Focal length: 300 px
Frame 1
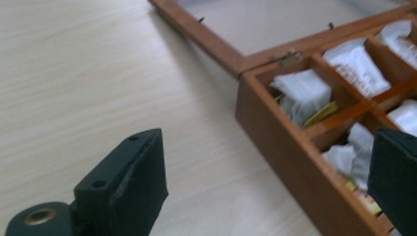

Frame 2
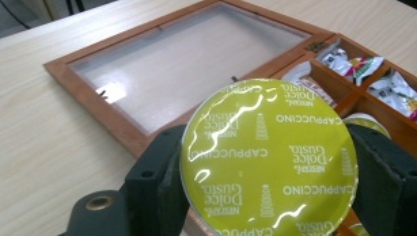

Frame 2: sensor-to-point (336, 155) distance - 87 millimetres
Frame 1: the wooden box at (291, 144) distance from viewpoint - 180 millimetres
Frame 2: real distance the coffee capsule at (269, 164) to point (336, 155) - 21 millimetres
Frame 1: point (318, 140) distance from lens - 179 millimetres
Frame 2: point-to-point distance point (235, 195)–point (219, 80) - 244 millimetres
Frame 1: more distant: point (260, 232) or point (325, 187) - point (260, 232)
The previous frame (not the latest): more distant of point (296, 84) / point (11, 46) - point (11, 46)
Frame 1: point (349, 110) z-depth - 189 millimetres
